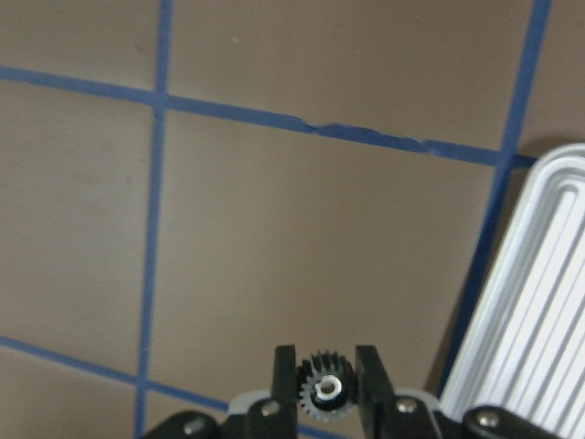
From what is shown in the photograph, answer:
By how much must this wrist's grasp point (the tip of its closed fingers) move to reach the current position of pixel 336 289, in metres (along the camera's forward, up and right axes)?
(0.151, 0.007, 0.018)

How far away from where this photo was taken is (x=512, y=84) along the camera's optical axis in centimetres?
25.7

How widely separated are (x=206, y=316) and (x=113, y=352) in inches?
3.89

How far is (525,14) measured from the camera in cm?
24.8

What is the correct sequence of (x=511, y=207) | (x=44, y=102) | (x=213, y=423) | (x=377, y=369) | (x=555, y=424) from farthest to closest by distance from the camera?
(x=44, y=102), (x=555, y=424), (x=511, y=207), (x=377, y=369), (x=213, y=423)

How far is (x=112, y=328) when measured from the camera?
0.362m

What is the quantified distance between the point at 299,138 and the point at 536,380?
0.235 meters

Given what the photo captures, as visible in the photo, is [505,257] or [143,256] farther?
[143,256]

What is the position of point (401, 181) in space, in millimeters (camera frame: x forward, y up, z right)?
(284, 24, 70)

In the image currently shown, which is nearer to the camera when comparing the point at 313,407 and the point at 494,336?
the point at 313,407

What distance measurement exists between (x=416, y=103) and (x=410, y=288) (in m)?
0.126

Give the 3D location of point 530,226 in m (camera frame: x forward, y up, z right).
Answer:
(0.271, -0.006, 0.149)

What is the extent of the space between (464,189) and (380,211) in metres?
0.056

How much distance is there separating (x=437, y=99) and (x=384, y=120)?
0.035 m

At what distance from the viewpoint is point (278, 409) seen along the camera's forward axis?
0.367 feet

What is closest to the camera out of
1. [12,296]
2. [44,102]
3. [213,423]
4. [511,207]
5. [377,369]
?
[213,423]

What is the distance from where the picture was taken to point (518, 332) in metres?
0.287

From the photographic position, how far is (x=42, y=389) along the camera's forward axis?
0.396 meters

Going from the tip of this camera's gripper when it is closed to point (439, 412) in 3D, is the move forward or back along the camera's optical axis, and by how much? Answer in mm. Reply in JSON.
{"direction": "back", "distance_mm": 40}

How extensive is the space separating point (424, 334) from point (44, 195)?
0.320 meters

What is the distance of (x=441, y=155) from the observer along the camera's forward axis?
10.83 inches

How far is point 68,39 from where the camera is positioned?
313mm

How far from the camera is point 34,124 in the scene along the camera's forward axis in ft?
1.099

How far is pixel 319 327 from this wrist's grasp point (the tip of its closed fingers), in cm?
16.2

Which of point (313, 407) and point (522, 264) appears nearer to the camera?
point (313, 407)

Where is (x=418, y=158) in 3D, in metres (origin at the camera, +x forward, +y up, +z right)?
(0.278, 0.038, 0.079)

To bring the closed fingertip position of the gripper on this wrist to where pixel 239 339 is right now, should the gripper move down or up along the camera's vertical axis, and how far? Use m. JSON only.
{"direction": "down", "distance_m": 0.038}
